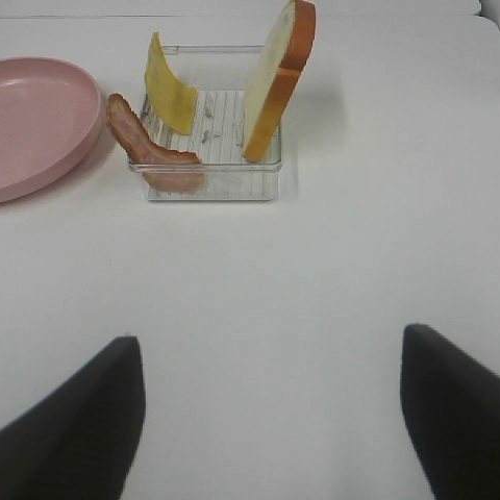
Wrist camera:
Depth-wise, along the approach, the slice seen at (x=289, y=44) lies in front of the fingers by 323 millimeters.
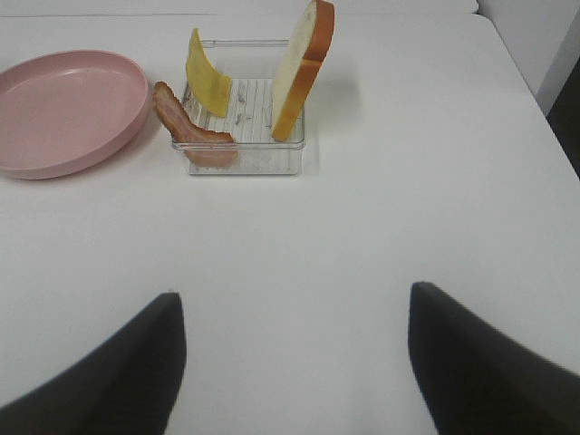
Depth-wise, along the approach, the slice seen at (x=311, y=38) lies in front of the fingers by 324 millimeters.
